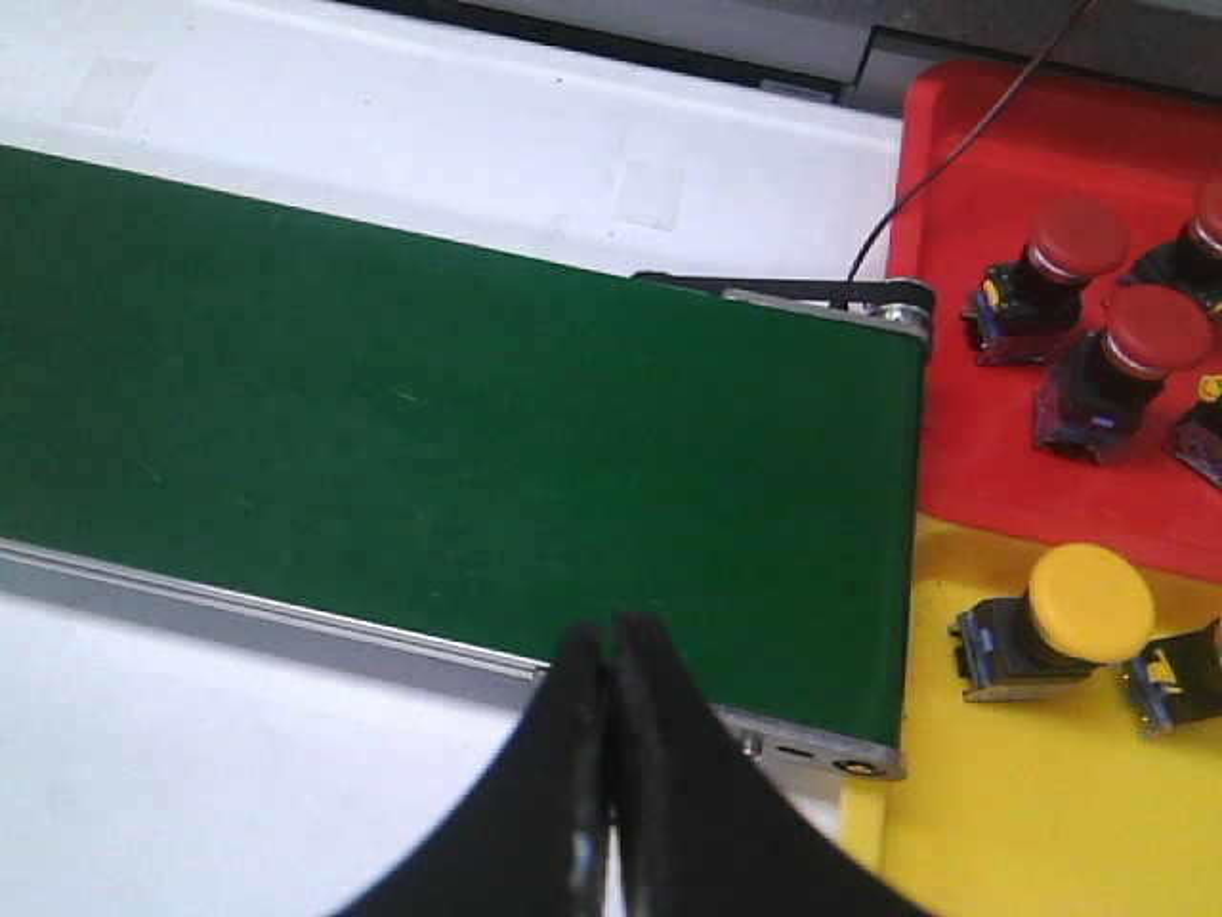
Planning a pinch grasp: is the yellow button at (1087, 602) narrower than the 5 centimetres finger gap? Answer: yep
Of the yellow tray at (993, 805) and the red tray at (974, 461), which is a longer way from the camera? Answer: the red tray
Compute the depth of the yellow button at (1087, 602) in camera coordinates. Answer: 29.3 centimetres
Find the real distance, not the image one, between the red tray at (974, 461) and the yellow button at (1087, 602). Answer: 11.4 centimetres
